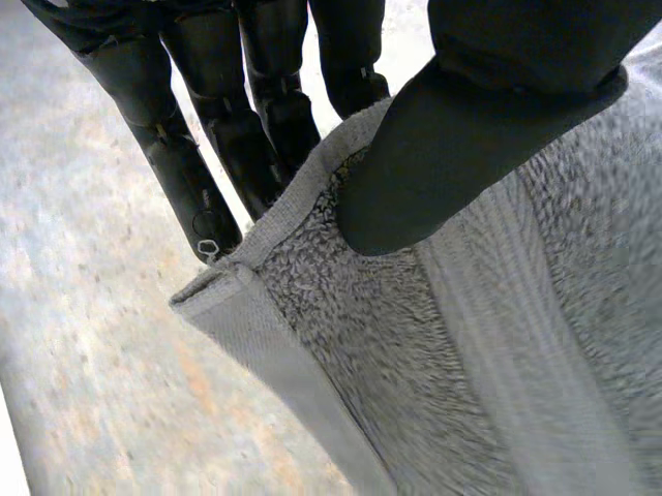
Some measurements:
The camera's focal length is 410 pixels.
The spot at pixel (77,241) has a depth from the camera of 65.5 cm.
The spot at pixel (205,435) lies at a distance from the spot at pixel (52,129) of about 62.7 cm.
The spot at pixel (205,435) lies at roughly 51.9 cm from the camera.
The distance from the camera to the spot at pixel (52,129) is 74.6 cm.
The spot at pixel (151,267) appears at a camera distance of 62.9 cm.
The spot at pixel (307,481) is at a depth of 49.0 cm.
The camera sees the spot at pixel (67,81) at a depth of 79.1 cm.
